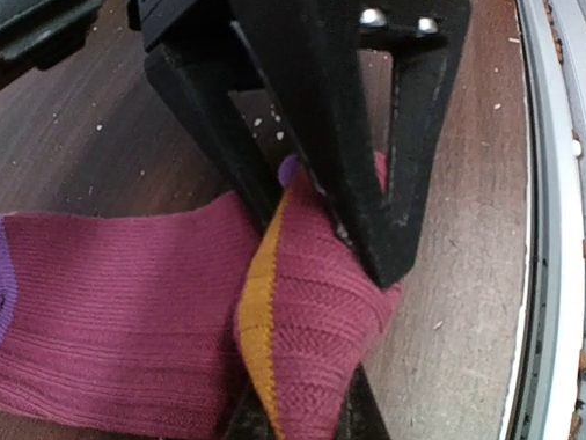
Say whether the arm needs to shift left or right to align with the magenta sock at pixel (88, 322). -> left
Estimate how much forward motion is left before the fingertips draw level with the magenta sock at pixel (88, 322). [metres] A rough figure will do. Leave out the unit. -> 0.02
